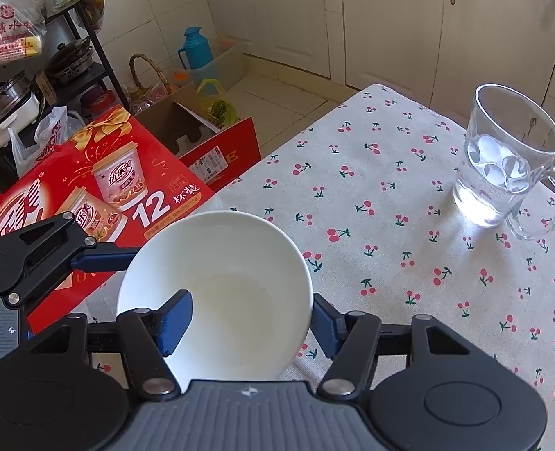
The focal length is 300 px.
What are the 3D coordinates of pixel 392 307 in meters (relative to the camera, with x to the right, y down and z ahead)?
(0.080, 0.055, 0.195)

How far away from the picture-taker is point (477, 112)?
169 millimetres

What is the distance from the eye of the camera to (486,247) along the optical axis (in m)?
0.21

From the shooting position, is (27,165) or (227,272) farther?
(27,165)

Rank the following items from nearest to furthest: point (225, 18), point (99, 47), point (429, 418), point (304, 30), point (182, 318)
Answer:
point (429, 418), point (182, 318), point (99, 47), point (304, 30), point (225, 18)

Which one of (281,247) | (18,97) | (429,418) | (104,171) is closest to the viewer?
(429,418)

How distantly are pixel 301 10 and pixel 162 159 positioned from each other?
1049 mm

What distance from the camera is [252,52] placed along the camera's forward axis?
55.23 inches

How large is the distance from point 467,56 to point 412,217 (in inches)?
32.43

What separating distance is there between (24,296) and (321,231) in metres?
0.21

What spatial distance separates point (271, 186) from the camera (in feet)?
0.88

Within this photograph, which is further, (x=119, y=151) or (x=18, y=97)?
(x=18, y=97)

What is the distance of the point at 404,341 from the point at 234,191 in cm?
21.2

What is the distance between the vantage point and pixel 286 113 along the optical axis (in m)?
1.26

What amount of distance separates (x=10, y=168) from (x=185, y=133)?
0.71m

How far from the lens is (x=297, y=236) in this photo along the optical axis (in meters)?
0.24

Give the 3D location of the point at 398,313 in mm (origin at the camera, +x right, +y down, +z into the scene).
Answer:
(84, 59, 192)

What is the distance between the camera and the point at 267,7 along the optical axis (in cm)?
110.1

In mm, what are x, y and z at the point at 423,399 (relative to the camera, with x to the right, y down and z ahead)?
(32, 36, 52)

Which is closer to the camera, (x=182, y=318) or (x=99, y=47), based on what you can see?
(x=182, y=318)

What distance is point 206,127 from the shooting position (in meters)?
0.83

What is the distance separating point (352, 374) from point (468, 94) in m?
1.04

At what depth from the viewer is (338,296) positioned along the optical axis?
8.06 inches
